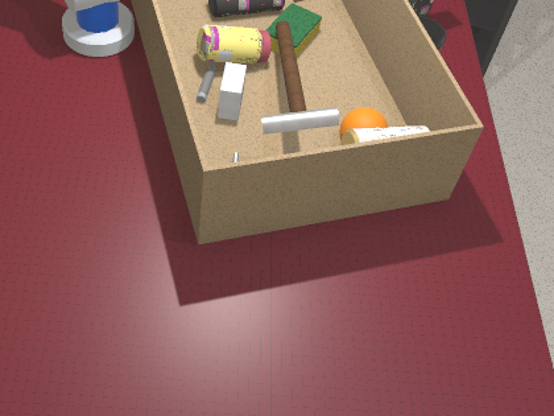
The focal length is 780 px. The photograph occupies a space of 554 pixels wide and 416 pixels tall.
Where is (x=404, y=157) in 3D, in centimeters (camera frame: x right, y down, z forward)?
(17.8, -7.0, 109.8)

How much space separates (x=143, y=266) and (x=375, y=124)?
0.409 metres

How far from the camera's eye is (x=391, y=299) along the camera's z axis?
3.656 ft

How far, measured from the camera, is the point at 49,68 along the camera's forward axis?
1.297 meters

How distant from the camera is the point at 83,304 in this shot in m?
1.051

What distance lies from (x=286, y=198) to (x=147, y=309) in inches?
9.63

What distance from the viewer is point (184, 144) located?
3.618 feet

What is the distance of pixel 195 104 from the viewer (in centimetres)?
128.0

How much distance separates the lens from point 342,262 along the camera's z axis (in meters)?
1.141

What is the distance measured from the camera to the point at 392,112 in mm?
1322

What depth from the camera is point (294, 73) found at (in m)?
1.207

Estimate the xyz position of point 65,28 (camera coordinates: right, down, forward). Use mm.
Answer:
(-363, -307, 1310)

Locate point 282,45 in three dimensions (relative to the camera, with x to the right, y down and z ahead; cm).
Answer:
(1.0, -26.7, 127.6)

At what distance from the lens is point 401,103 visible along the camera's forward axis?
131.3 centimetres
